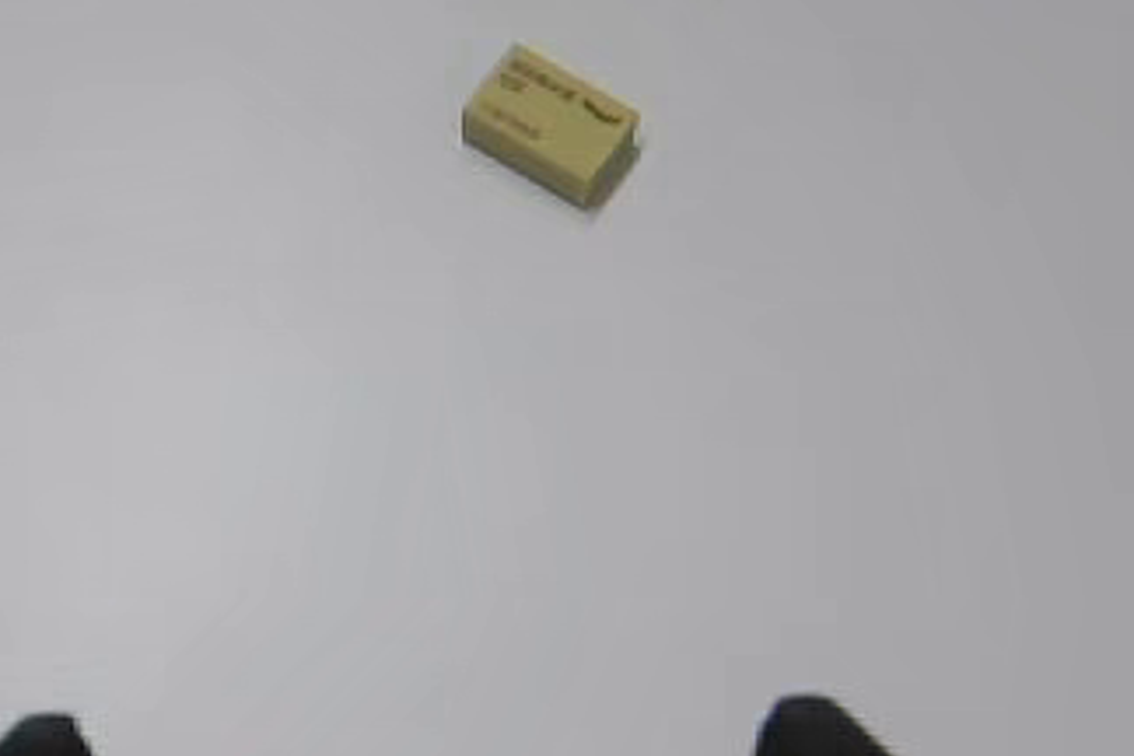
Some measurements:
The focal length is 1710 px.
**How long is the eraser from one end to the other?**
~3.8 cm

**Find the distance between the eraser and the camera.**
~36.0 cm

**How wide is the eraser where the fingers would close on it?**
~2.4 cm

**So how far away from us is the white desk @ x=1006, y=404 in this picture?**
~35.0 cm

